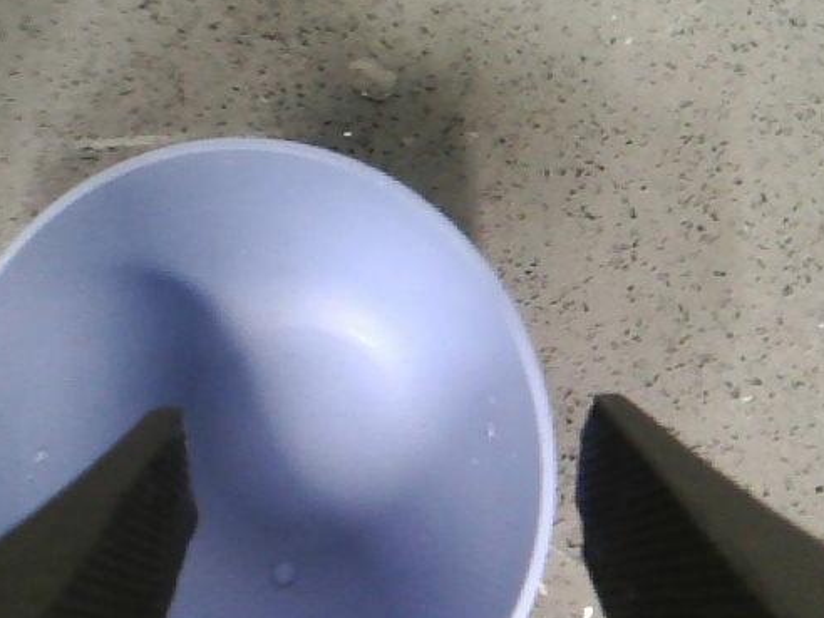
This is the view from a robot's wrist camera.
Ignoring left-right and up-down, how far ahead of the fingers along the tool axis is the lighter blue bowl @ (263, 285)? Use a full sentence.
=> In the pointing direction, the distance still to close between the jaws and the lighter blue bowl @ (263, 285) is 5.3 in.
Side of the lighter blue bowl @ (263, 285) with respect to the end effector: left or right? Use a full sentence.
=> In the photo, the lighter blue bowl @ (263, 285) is found to the left of the gripper.
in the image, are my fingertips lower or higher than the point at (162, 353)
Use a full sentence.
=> In the image, the fingertips appear lower than the point at (162, 353).
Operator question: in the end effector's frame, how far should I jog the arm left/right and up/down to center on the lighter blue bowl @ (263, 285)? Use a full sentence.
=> In the end effector's frame, pointing the fingers straight at the lighter blue bowl @ (263, 285) calls for a shift of 1.5 in to the left and 1.2 in down.
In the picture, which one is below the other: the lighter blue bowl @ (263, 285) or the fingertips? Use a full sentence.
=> The fingertips appear below the lighter blue bowl @ (263, 285) in the picture.
